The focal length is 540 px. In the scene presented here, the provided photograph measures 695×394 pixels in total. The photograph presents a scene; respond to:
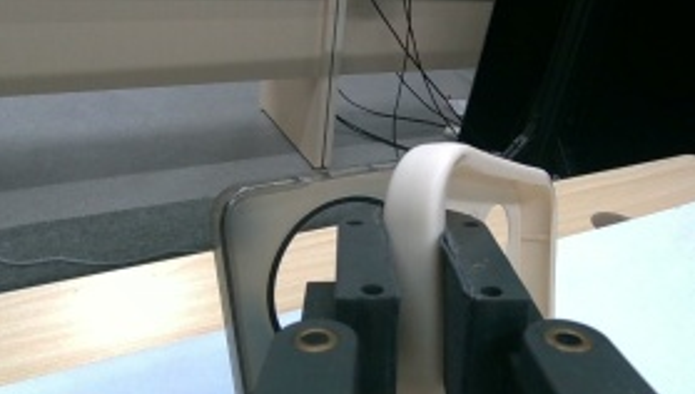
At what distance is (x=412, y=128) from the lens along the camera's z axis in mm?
2186

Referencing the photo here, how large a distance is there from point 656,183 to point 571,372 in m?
0.581

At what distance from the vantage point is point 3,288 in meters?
1.273

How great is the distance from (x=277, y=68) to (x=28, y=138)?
95.5 cm

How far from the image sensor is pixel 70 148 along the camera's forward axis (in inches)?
73.54

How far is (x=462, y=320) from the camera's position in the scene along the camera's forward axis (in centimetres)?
7.9

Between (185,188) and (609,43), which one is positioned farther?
(185,188)

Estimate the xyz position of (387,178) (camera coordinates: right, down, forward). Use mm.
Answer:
(12, -5, 161)

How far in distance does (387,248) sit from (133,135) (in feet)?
6.789

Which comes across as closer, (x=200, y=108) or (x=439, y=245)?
(x=439, y=245)

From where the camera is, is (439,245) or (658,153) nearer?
(439,245)

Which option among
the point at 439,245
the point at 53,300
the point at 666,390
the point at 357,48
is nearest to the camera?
the point at 439,245

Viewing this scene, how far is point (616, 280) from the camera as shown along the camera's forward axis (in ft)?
1.226

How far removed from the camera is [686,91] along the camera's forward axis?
1187 millimetres

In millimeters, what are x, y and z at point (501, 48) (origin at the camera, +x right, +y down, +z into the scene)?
(414, -396, 1448)

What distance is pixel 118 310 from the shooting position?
33.5cm

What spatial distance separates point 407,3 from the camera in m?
1.619

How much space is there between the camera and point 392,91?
244.4 centimetres

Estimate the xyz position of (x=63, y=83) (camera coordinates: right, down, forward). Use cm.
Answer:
(-73.5, -29.3, 143.0)

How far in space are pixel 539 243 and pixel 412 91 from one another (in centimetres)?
223.5

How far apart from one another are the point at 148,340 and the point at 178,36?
1.304 metres

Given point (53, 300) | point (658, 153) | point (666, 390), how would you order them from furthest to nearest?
point (658, 153), point (53, 300), point (666, 390)

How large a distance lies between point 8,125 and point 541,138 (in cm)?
181.0
